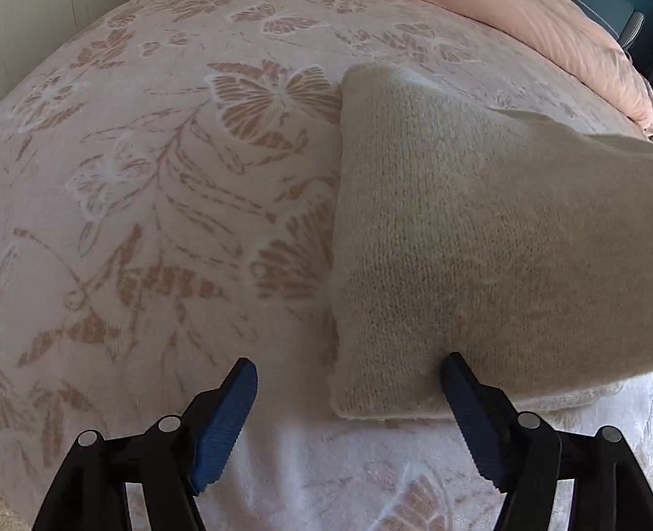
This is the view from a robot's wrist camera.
Looking at this photo, is the point at <511, 57> or the point at <281, 336> farther from where the picture was taken?
Answer:
The point at <511, 57>
What's the distance between the point at <169, 420> and the point at <151, 299>?
Answer:
~88 mm
Compared with the point at <151, 299>, is the point at <182, 185> farther from the camera? (yes/no)
Answer:
Yes
Estimate how far from the lens the point at <203, 285> is.
Answer:
~156 mm
What depth does the camera see the point at <279, 206> at?
Answer:
~188 mm
Give the depth of the point at <169, 420> relative to the camera.
Answer:
~75 mm
Estimate the distance that separates the point at <182, 185> and the point at <281, 336>.
Answer:
~114 mm
Judging from the image, how far is the point at <511, 57> from the point at <279, 206>?
Answer:
~662 mm
